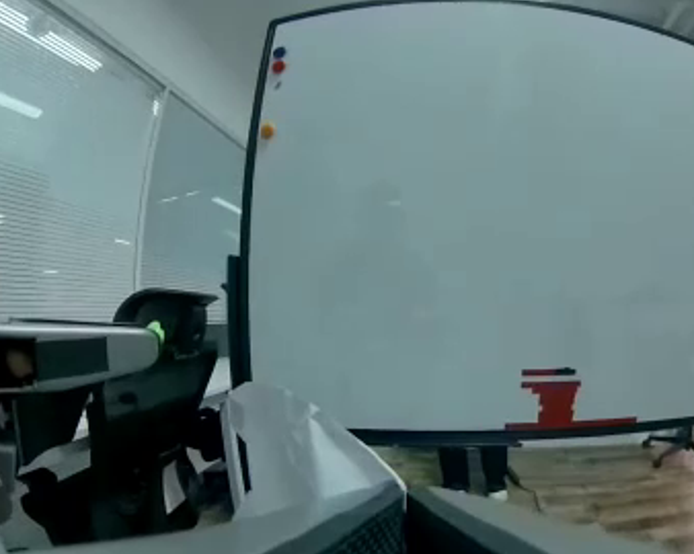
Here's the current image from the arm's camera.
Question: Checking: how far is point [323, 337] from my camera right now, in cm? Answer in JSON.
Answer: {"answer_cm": 52.0}

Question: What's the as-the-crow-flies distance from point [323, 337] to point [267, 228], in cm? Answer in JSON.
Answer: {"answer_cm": 22.3}

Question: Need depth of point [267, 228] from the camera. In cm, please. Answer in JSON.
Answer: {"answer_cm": 57.6}

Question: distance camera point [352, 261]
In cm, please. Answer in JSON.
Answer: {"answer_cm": 52.3}

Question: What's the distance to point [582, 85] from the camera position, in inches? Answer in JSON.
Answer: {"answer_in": 17.9}

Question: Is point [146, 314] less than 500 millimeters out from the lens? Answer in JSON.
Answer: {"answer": false}

